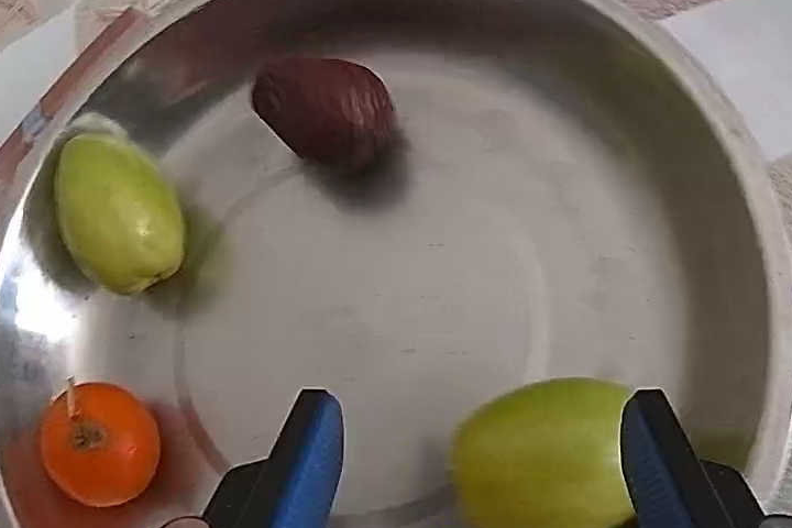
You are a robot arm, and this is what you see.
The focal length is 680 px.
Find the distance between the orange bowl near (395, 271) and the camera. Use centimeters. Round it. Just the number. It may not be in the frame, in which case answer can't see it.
can't see it

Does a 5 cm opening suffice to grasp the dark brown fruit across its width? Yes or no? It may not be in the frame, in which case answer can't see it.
yes

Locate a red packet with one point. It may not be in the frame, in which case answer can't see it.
can't see it

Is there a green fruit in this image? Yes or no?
yes

